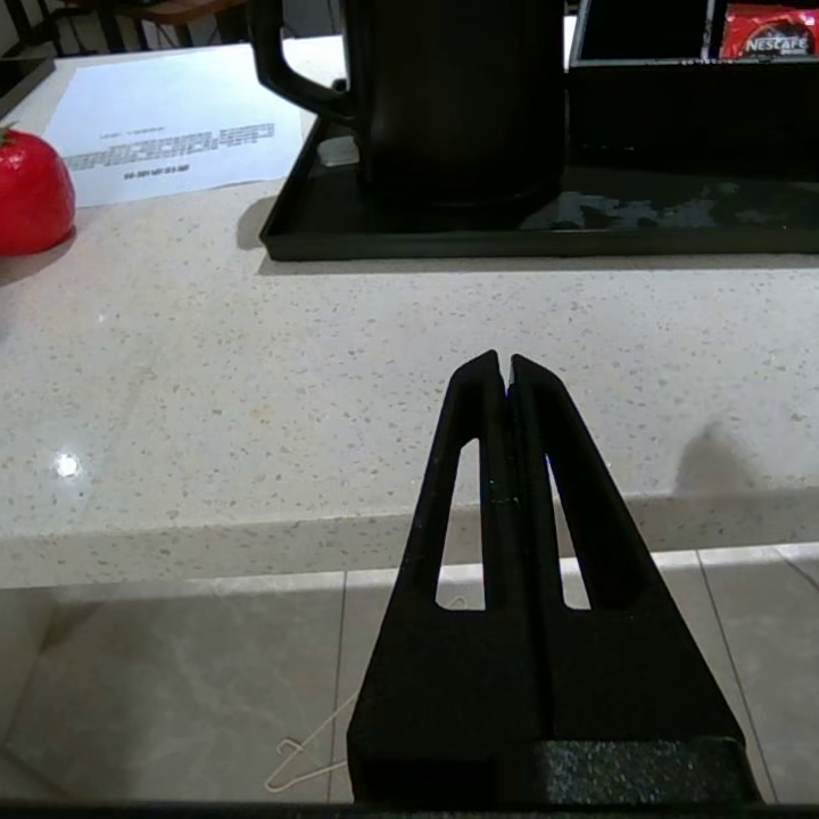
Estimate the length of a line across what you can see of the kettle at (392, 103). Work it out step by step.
Real span ≈ 16.3 cm
Opposite edges: (294, 103), (564, 103)
Span in pixels = 564 - 294 = 270 px
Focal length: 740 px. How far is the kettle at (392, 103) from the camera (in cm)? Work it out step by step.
Depth = focal length × real span / span in pixels = 740 × 16.3 / 270 = 44.7 cm
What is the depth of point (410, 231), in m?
0.442
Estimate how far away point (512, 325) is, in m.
0.377
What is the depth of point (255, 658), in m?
1.163
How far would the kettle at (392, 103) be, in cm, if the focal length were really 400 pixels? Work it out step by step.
Depth = focal length × real span / span in pixels = 400 × 16.3 / 270 = 24.1 cm
